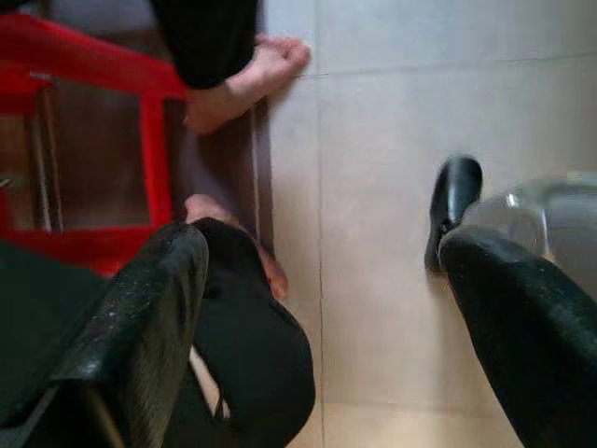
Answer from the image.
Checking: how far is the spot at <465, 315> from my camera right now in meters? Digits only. 0.092
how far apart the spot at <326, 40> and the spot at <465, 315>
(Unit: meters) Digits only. 0.634
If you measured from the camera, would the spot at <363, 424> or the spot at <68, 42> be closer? spot at <68, 42>
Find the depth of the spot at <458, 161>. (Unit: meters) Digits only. 0.615
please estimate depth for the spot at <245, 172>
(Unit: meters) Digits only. 0.685
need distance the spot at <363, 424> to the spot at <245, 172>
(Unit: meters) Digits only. 0.517
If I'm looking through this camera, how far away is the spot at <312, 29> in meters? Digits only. 0.635
